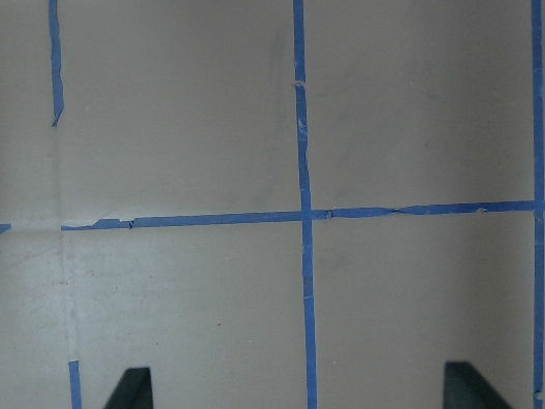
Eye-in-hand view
The picture puts point <485, 180> at a depth of 0.488 meters.
Point <473, 85> has a depth from the camera of 0.480 meters.
The distance between the lens and point <124, 358> is 0.494 meters.
The estimated distance from point <154, 130> to point <2, 294> is 0.231 meters.
Looking through the camera, point <2, 294> is about 0.486 meters away.
The picture puts point <154, 130> at a depth of 0.477 meters.
The straight-line distance between point <392, 222> and point <473, 85> is 0.159 meters.
